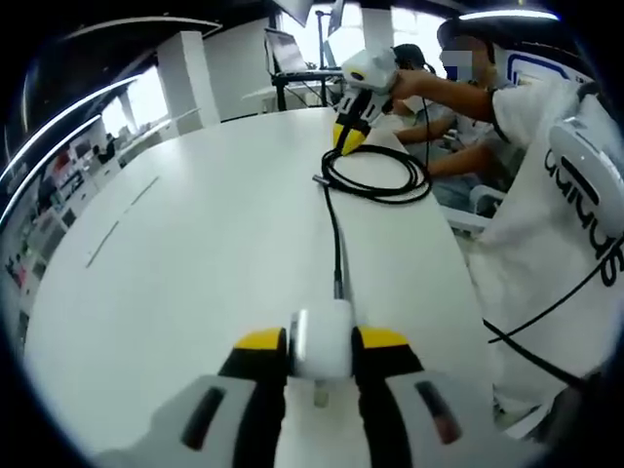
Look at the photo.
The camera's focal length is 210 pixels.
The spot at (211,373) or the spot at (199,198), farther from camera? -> the spot at (199,198)
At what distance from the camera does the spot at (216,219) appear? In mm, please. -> about 236 millimetres
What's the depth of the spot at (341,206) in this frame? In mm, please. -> about 229 millimetres
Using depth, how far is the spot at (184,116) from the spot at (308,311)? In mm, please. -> about 4018 millimetres
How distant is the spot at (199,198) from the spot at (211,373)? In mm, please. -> about 255 millimetres
